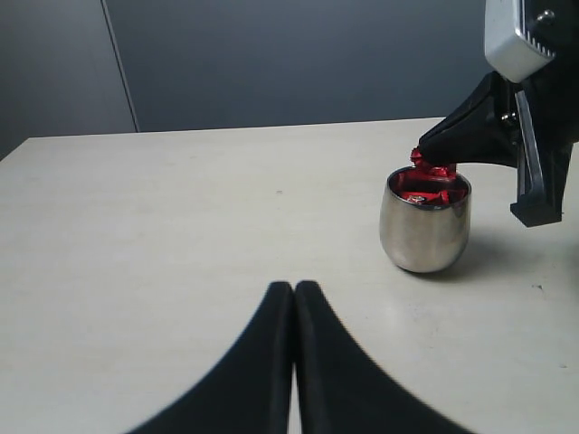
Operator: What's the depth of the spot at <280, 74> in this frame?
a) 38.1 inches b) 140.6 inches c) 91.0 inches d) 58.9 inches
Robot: a
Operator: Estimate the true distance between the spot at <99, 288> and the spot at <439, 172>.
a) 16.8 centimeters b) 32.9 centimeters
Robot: b
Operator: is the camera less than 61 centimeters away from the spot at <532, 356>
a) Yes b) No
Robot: a
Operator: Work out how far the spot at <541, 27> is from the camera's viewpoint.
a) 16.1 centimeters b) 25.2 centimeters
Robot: b
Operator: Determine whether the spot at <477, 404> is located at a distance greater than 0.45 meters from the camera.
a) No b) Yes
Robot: a
